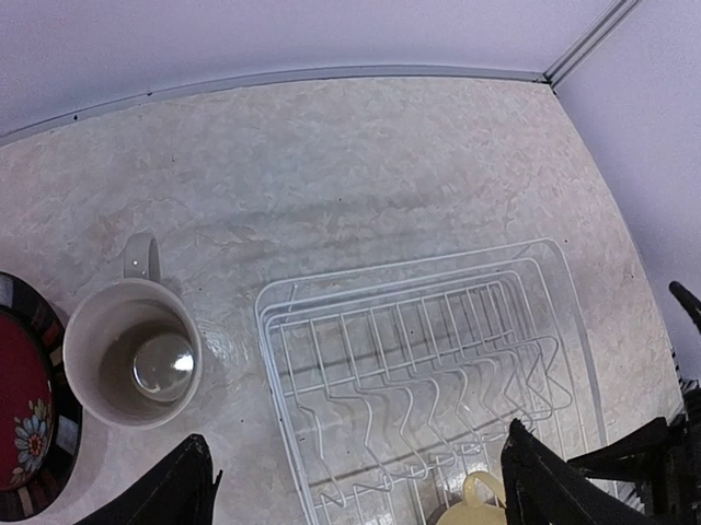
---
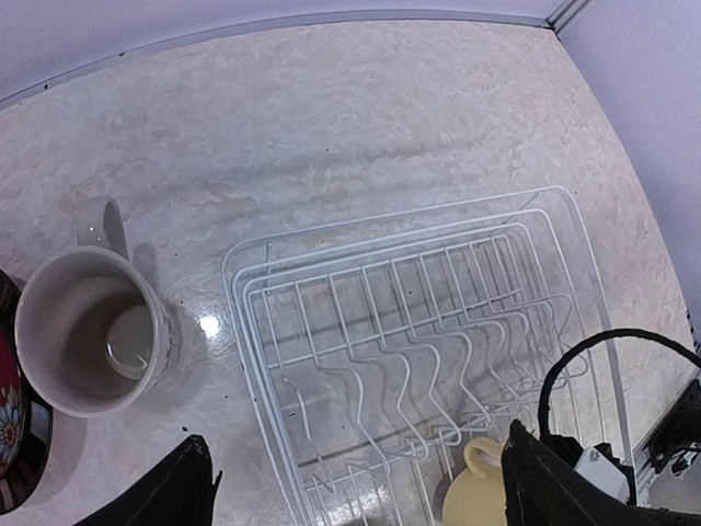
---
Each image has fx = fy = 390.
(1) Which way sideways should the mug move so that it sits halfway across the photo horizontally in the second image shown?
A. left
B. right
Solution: B.
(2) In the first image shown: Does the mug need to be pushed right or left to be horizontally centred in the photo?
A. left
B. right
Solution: A.
